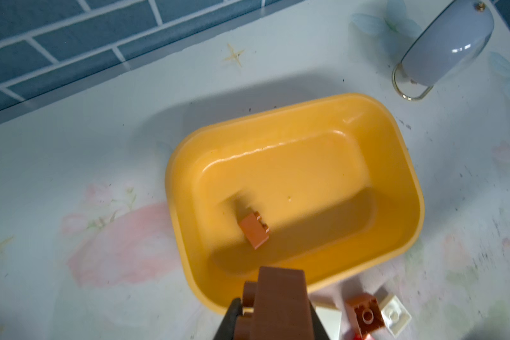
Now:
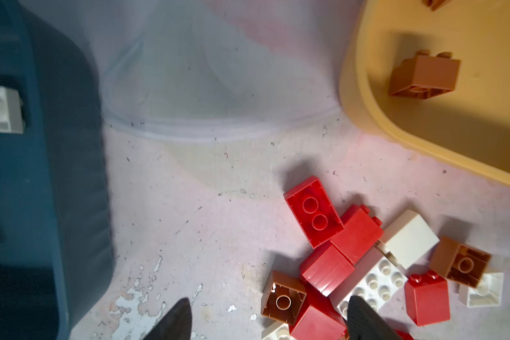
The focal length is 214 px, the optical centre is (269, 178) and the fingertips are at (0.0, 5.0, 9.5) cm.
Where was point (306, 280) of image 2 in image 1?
out of view
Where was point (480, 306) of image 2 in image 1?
[404, 326]
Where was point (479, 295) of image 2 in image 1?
[394, 322]
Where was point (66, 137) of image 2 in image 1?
out of view
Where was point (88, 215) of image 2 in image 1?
out of view
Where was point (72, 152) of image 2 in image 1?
out of view
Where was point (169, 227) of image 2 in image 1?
out of view
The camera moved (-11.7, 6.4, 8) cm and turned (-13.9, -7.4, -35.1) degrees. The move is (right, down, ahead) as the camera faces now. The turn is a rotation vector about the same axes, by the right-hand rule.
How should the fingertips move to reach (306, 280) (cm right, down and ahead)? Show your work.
Match in image 1: out of view, so can't triangulate
Depth ≈ 20.0 cm
Right of the camera ≈ 3.5 cm
Down from the camera ≈ 8.9 cm
Offset = (right, down, depth) − fingertips = (3.5, 8.9, 20.0) − (0.0, 5.0, 9.5) = (3.5, 3.9, 10.5) cm
Between the fingers? no
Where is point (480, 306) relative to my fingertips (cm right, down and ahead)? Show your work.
Match in image 1: (404, 326)
Lens distortion: small
Without the rotation = (404, 326) rotated by (13.9, 7.4, 35.1) degrees = (331, 318)
Shift in x = 331 − 480 = -149 px
Pixels from centre = 331 − 269 = 62 px
Depth = (focal length × move right − pixels from centre × move ahead) ÷ shift = (214 × (-11.7) − 62 × 8) ÷ (-149) = (-2503.8 − 496) ÷ (-149) = -2999.8 ÷ (-149) = 20.1 cm
Right of the camera ≈ 19.9 cm
Down from the camera ≈ 11.3 cm
Offset = (right, down, depth) − fingertips = (19.9, 11.3, 20.1) − (0.0, 5.0, 9.5) = (19.9, 6.3, 10.6) cm
Between the fingers? no
